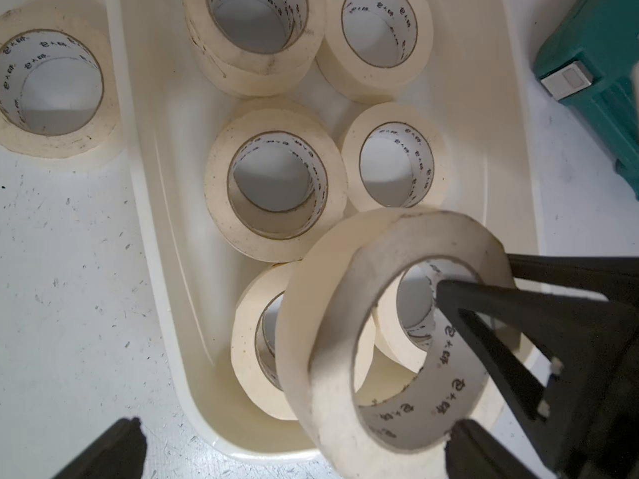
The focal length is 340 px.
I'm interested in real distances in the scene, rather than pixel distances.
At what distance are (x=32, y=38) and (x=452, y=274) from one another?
35.0 cm

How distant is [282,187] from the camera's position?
1.093 feet

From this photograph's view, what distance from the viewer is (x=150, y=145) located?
9.52 inches

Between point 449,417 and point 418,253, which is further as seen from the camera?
point 449,417

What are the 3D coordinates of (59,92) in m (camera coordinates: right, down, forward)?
(-0.232, -0.123, 0.285)

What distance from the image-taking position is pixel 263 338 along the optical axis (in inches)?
11.09

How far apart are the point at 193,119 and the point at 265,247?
0.15 meters

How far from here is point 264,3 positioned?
0.33 m

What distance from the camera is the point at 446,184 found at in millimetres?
342

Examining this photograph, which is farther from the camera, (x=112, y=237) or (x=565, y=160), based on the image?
(x=565, y=160)

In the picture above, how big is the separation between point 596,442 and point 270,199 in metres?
0.27

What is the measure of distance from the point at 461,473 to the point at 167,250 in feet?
0.70

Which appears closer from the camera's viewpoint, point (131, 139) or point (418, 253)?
point (418, 253)

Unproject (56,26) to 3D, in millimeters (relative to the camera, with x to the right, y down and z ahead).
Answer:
(-211, -159, 256)

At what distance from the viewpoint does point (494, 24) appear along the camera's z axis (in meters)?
0.32

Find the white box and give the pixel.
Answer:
[171,238]

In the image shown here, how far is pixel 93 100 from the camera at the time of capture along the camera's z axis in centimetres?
29.2

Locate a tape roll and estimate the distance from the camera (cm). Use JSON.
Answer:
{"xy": [333, 363], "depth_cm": 13.0}

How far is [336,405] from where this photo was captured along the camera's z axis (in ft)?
0.43
